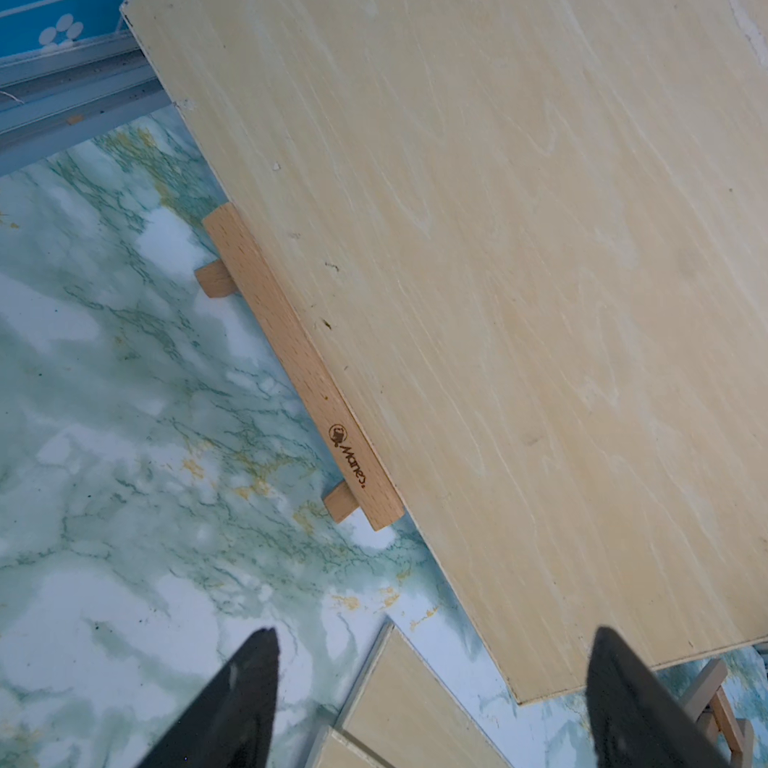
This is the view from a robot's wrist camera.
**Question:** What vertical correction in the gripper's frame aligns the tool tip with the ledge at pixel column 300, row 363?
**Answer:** down: 35 millimetres

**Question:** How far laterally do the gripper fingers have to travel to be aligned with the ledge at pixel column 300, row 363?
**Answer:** left: 74 millimetres

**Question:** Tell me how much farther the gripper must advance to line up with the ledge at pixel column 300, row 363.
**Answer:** 203 millimetres

